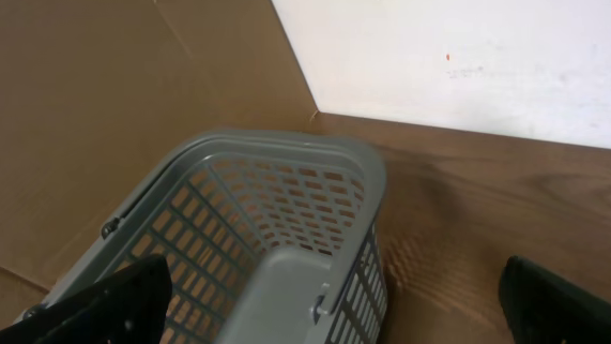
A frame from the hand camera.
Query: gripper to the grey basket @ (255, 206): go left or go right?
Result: Pretty sure it's left.
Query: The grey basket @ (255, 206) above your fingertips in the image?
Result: Yes.
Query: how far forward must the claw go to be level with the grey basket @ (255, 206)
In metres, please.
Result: Still 0.363 metres.
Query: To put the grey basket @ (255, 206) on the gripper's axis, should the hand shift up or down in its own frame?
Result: It's down in the gripper's frame.
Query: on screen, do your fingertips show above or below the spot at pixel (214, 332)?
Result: The fingertips appear above the spot at pixel (214, 332) in the image.
